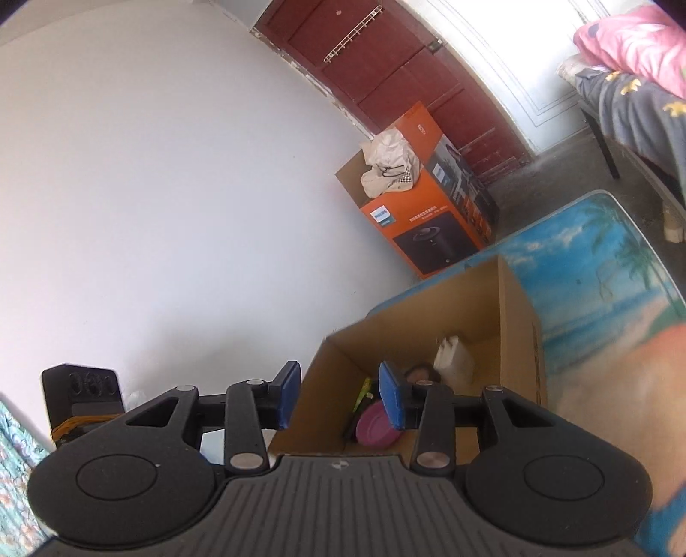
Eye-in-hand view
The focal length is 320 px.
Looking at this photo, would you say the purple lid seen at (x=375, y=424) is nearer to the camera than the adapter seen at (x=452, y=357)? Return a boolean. False
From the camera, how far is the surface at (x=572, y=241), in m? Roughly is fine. 0.37m.
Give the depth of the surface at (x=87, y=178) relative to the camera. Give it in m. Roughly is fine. 0.80m.
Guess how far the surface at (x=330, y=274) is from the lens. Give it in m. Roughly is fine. 1.34m.
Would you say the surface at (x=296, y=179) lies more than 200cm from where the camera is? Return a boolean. False
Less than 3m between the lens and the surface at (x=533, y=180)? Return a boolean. True
